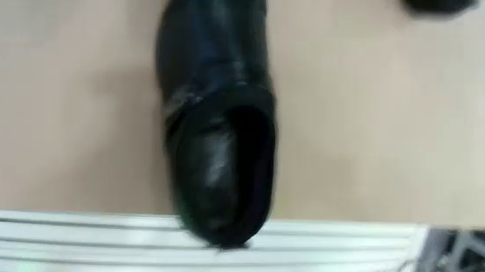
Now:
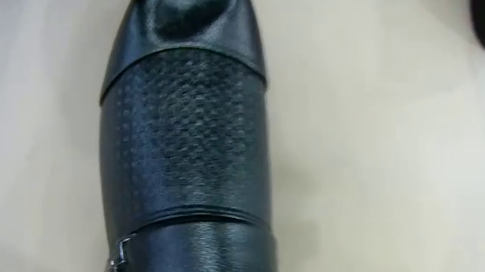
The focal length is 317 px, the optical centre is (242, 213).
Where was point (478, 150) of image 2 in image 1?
[394, 83]
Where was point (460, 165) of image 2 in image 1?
[380, 91]
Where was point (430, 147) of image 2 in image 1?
[356, 75]
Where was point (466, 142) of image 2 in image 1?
[383, 76]
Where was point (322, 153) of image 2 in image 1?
[283, 68]
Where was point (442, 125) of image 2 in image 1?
[365, 62]
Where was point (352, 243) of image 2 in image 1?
[303, 133]
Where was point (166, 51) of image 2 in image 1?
out of view
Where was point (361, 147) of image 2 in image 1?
[308, 68]
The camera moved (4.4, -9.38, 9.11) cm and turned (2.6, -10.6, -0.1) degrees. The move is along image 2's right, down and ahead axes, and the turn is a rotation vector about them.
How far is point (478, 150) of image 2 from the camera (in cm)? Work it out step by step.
Match in image 1: (394, 83)
Lens distortion: too large to triangulate
Depth by eye: about 22.6 cm
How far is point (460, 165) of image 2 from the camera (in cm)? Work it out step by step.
Match in image 1: (380, 91)
Lens distortion: too large to triangulate
Depth by eye: about 22.6 cm
